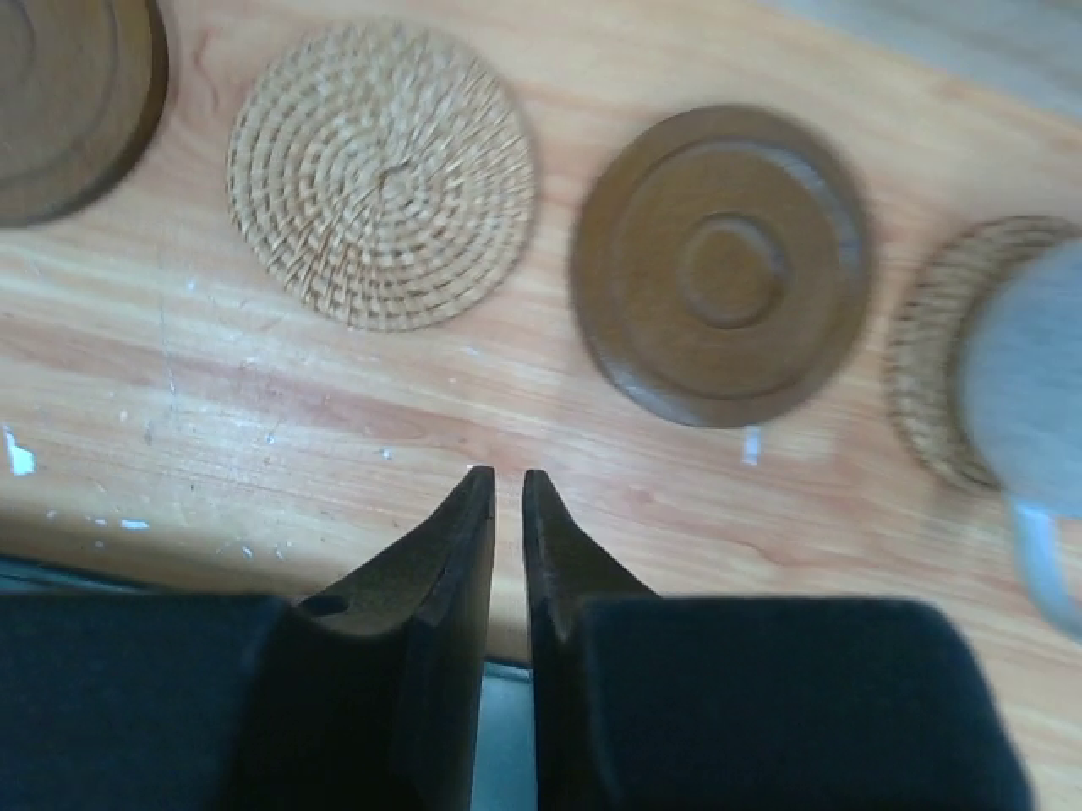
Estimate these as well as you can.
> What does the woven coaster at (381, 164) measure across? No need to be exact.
Around 4 in.
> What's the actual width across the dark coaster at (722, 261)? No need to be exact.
Around 4 in.
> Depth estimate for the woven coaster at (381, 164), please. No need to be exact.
Around 8 in.
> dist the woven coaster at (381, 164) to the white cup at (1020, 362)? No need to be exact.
Around 8 in.
